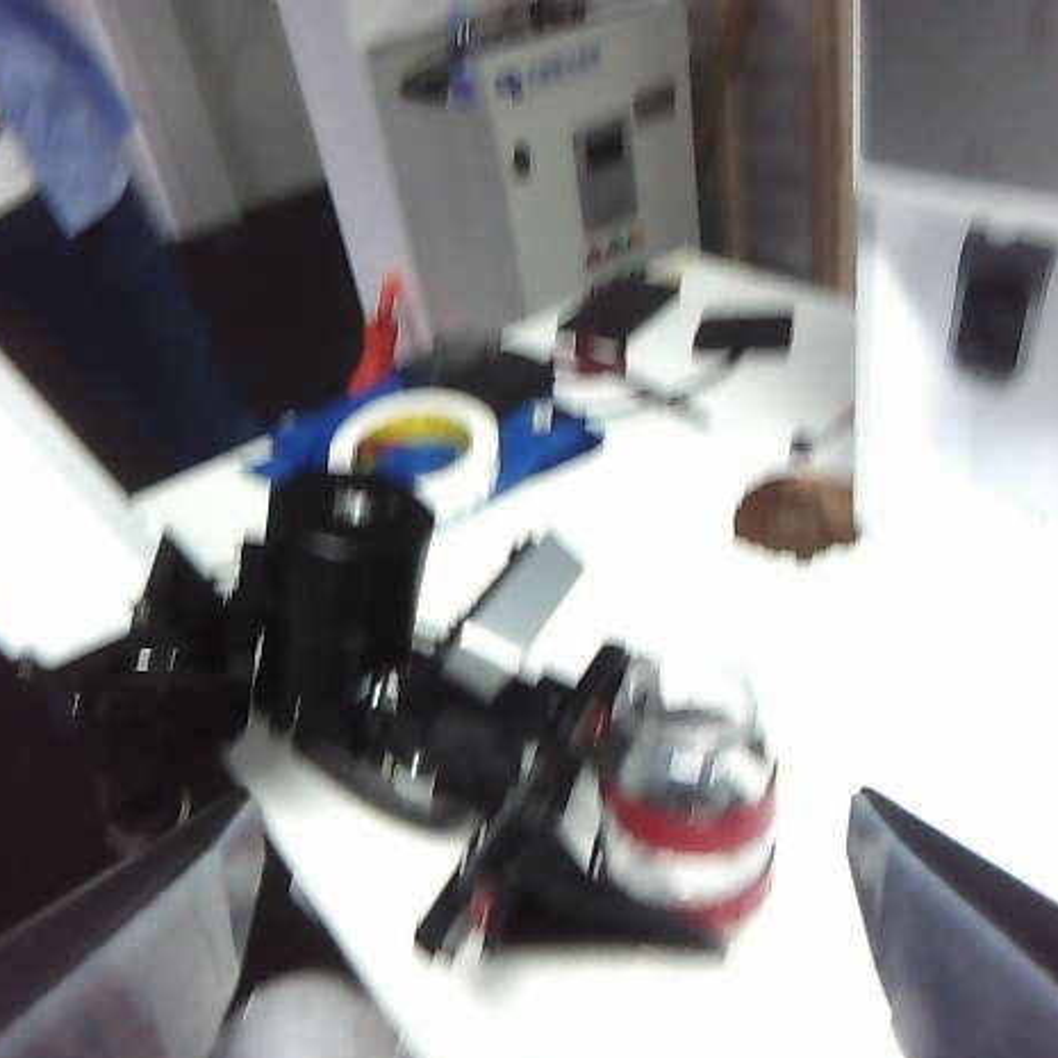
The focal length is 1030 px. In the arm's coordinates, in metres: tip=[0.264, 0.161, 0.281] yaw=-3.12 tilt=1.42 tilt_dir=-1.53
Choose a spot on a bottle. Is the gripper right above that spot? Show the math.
Bottle: at (688, 799)
Going straight down, the gripper lands: below the picture
Error right in the picture ≈ 0.032 m
Error up in the picture ≈ 0.164 m
Picture right, in the arm's axes = (cos(yaw), sin(yaw)) = (cos(-3.12), sin(-3.12)) = (-1.000, -0.022)
Picture up, in the arm's axes = (-sin(yaw), cos(yaw)) = (0.022, -1.000)
Move = error right × picture right + error up × picture up = 0.032 × (-1.000, -0.022) + 0.164 × (0.022, -1.000) = (-0.028, -0.165) m
New position = tip + move = (0.264, 0.161) + (-0.028, -0.165) = (0.236, -0.004) m
Length of the move = √((-0.028)² + (-0.165)²) = 0.167 m
Lined up (within 0.02 m)? 0.167 ≥ 0.02, so no
